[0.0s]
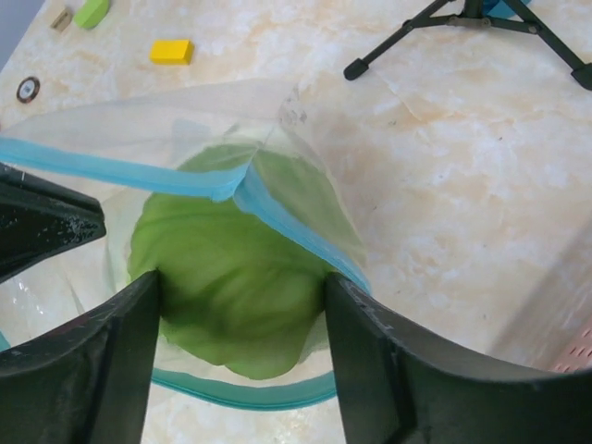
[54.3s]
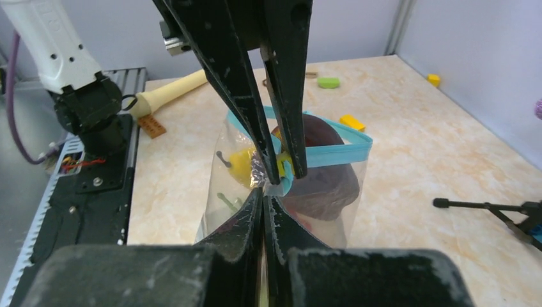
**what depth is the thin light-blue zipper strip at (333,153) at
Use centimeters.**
16.0 cm

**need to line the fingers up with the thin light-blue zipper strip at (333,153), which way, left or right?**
Right

